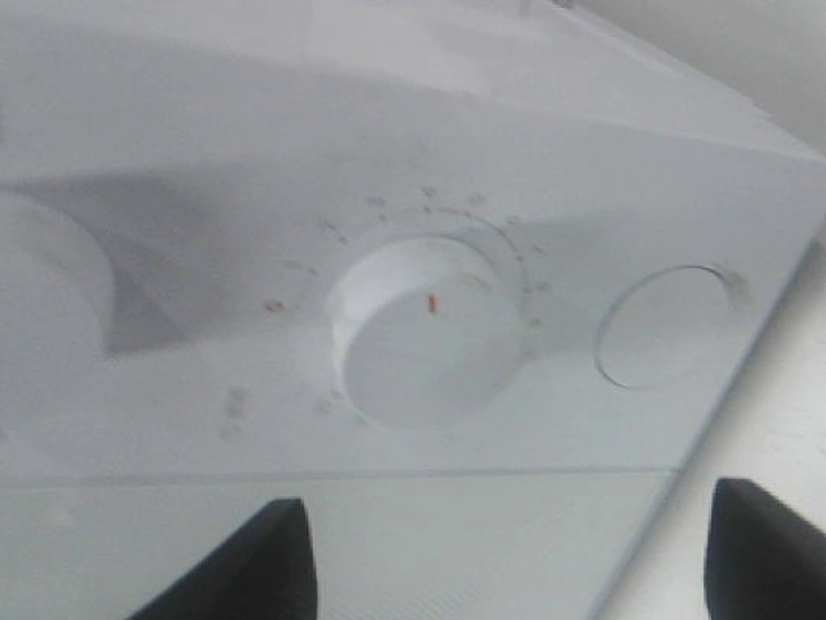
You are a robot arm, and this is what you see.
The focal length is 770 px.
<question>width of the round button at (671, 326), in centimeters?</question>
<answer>It's about 3.6 centimeters across.</answer>
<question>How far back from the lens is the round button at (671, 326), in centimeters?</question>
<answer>Depth: 18.5 centimeters.</answer>
